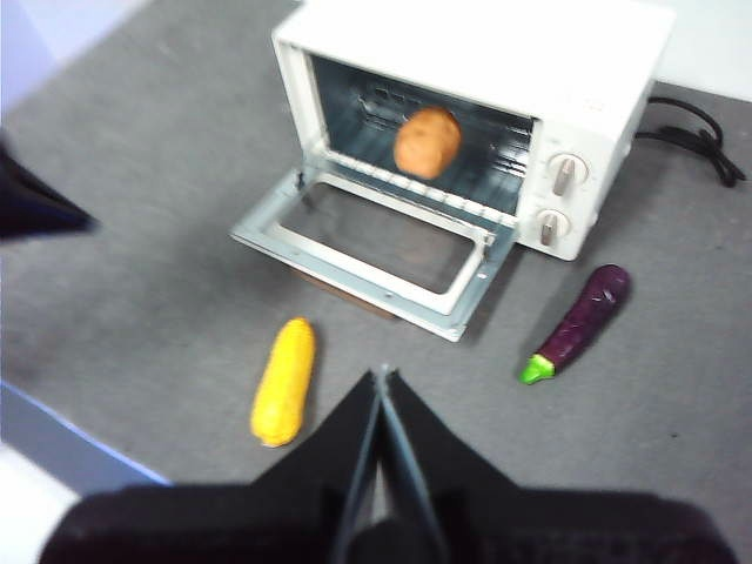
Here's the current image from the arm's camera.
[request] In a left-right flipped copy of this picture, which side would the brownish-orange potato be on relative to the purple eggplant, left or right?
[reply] Right
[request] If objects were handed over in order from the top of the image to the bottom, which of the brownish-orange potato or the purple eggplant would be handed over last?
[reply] The purple eggplant
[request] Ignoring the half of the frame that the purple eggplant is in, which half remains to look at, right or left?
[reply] Left
